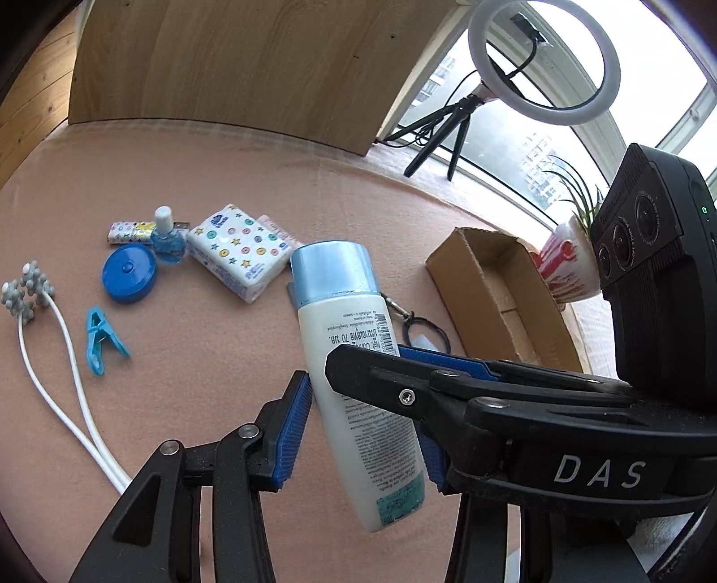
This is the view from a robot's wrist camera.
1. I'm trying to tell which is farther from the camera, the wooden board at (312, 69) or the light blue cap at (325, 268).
wooden board
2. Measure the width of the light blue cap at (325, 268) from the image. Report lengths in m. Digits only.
0.038
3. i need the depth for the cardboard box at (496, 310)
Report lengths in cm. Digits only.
24.9
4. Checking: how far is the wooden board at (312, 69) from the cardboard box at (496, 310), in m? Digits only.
0.390
